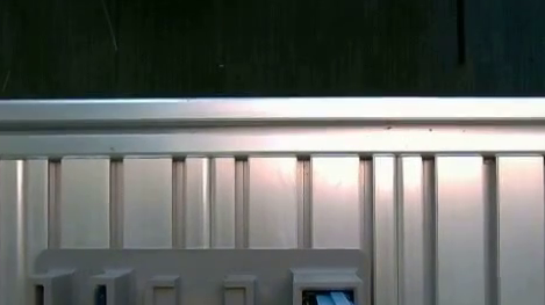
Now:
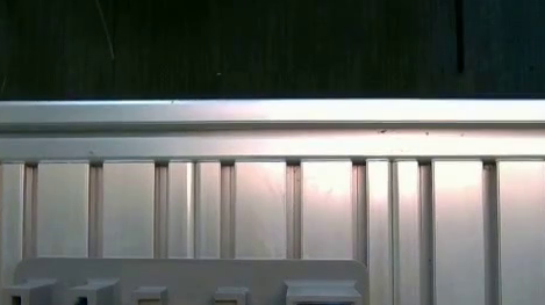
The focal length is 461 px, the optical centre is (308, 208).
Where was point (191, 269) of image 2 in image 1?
[202, 258]
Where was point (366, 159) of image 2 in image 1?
[373, 154]
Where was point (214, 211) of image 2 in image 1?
[229, 204]
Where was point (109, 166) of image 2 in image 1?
[129, 161]
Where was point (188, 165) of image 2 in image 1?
[204, 160]
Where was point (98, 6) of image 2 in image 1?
out of view
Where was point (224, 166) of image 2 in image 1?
[238, 161]
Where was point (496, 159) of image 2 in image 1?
[496, 154]
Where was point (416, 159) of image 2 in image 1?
[420, 154]
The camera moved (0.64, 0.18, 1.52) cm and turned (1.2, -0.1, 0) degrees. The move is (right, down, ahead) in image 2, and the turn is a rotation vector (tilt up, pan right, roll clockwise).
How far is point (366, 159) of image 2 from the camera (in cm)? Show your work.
In image 1: (373, 154)
Lens distortion: small
Without the rotation = (373, 154) rotated by (-1.2, 0.1, 0) degrees = (374, 164)
Parallax in x = 374 - 366 = 8 px, too small to triangulate
Depth by eye: about 28.0 cm
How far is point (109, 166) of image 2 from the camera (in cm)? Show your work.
In image 1: (129, 161)
Lens distortion: small
Without the rotation = (129, 161) rotated by (-1.2, 0.1, 0) degrees = (130, 171)
Parallax in x = 130 - 109 = 21 px
Pixels from centre = 130 - 308 = -178 px
Depth = (focal length * move right - pixels from centre * move ahead) / parallax = (461 * 0.64 - (-178) * 1.52) / 21 = (295.04 - (-270.56)) / 21 = 565.6 / 21 = 26.9 cm
